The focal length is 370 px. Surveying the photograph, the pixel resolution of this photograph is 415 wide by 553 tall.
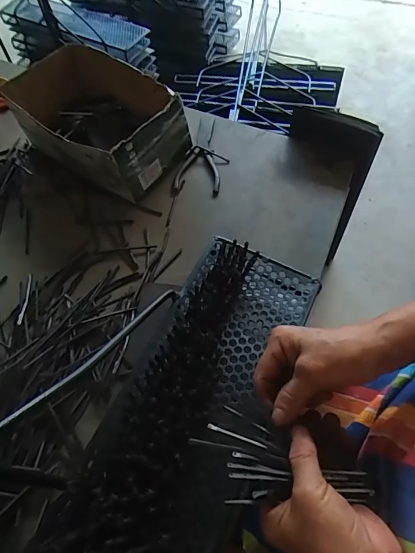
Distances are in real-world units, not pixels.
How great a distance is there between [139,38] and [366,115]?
38.75 inches

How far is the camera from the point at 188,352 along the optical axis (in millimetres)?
371

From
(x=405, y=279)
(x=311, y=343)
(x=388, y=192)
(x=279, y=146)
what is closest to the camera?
(x=311, y=343)

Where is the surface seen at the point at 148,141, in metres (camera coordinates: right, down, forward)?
(-0.091, -0.211, 0.576)

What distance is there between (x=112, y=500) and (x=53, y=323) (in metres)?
0.28

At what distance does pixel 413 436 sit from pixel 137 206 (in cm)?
49.9

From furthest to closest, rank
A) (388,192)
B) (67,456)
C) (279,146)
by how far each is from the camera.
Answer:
(388,192)
(279,146)
(67,456)

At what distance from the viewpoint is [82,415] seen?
0.46 meters

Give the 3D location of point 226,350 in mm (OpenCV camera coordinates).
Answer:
(21, 81, 402)

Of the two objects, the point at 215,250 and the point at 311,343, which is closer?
the point at 311,343

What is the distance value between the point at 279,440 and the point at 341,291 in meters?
0.90

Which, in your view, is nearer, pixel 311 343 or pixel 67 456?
pixel 311 343

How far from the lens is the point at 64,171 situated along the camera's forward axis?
69.7cm

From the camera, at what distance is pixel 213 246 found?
1.547 feet

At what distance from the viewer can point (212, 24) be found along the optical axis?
184.0 cm

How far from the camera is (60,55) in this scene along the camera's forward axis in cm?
68.3

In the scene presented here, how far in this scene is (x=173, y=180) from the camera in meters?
0.65

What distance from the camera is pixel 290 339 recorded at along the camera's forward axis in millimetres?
325

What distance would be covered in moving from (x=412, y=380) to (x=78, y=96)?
0.75m

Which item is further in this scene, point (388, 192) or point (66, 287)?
point (388, 192)

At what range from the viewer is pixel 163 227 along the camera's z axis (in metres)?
0.60

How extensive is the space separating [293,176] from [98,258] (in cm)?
35.8

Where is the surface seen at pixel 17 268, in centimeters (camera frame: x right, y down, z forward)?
(-29.8, -1.3, 58.4)
